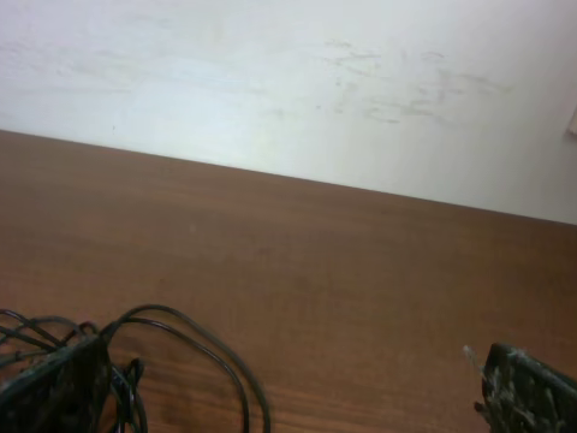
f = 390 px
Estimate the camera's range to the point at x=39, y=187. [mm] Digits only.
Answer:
510
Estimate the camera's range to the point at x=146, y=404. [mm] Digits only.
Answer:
265
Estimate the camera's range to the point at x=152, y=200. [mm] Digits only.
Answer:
516
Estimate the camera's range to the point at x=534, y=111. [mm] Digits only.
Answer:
538
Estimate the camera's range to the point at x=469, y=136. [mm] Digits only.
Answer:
568
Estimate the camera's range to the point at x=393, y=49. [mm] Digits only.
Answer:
527
